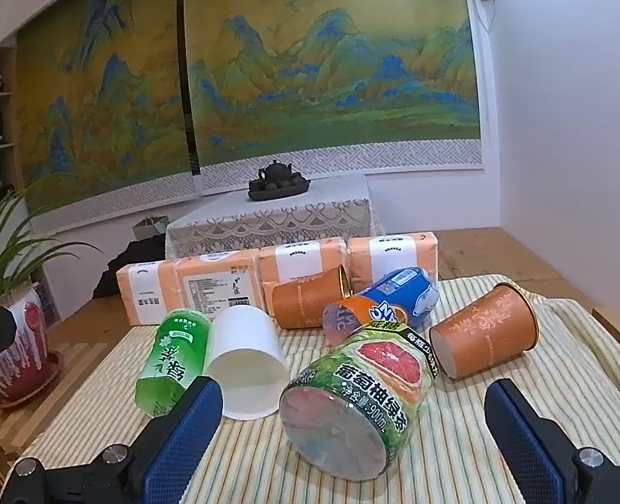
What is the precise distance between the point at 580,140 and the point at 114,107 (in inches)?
87.80

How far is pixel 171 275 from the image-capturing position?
0.459m

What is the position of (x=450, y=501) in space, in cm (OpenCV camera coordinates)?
(8.6, 16.0, 17.4)

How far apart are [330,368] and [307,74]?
1692mm

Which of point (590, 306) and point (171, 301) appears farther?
point (590, 306)

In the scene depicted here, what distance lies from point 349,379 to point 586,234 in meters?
1.157

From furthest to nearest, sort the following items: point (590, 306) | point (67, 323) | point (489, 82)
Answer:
point (489, 82), point (67, 323), point (590, 306)

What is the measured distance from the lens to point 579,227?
96.2cm

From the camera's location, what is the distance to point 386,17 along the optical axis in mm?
1457

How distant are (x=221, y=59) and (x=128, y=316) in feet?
5.174

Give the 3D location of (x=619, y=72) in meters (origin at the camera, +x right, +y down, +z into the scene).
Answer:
(0.813, -0.527, 0.602)

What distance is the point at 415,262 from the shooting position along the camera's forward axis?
0.415 metres

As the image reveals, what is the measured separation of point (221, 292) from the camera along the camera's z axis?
455mm

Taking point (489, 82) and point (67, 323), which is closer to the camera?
point (67, 323)

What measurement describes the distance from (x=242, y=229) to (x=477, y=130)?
126.2cm

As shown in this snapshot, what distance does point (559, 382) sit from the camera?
24.5 centimetres

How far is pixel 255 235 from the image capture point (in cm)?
115.3

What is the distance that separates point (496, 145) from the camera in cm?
159.2

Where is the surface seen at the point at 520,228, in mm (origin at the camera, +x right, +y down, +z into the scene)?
(979, -127, 1465)

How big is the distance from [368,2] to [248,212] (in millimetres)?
1241

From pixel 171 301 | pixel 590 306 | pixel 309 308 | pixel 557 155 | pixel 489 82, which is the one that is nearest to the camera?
pixel 309 308

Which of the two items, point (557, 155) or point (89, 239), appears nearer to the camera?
point (557, 155)

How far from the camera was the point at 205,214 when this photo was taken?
4.150ft
